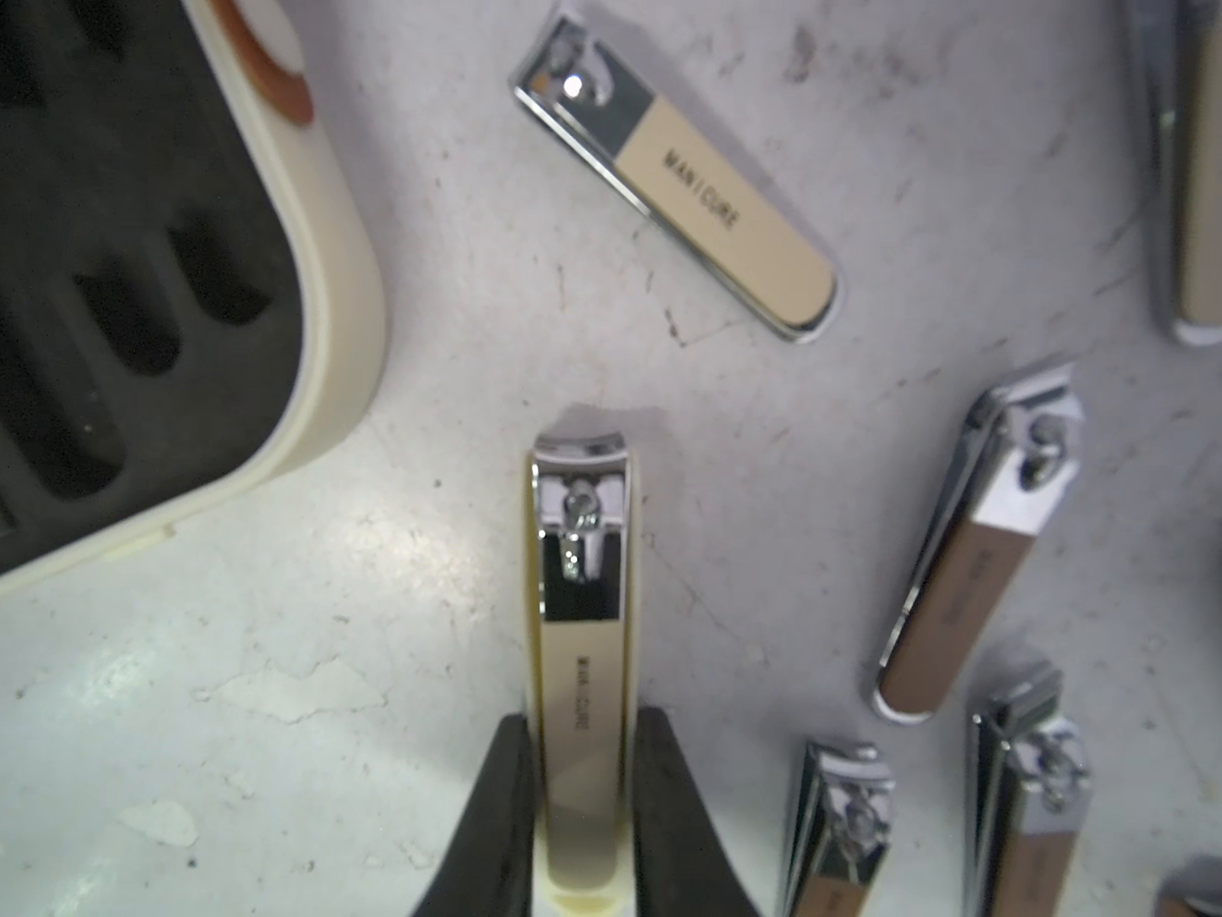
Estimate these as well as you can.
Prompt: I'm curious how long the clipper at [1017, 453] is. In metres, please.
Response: roughly 0.059 m

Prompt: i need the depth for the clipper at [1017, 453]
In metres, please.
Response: roughly 0.073 m

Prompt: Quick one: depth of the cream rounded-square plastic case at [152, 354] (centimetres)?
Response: roughly 7.7 cm

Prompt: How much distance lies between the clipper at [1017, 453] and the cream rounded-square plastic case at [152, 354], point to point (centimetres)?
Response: roughly 12.7 cm

